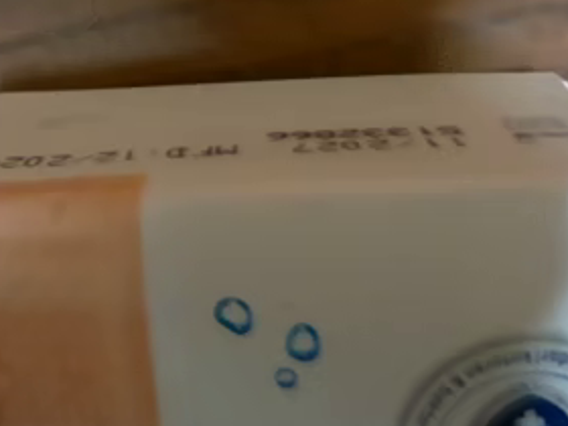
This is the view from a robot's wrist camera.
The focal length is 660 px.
is point (15, 167) more distant from the lens than point (15, 76)
(A) Yes (B) No
-> B
is point (220, 412) more distant from the lens than point (203, 63)
(A) No (B) Yes
-> A
Quick one: depth of point (327, 21)?
(A) 0.398 m (B) 0.184 m (C) 0.085 m
-> C
Between point (327, 21) and point (15, 76), what's the distance?
(A) 0.062 m (B) 0.131 m (C) 0.043 m (D) 0.090 m
-> C
For this image, is point (394, 17) less than 0.044 m away from the camera?
(A) Yes (B) No
-> B
Point (556, 17) is how far from point (394, 17)?
(A) 0.021 m (B) 0.010 m (C) 0.043 m (D) 0.091 m
-> A
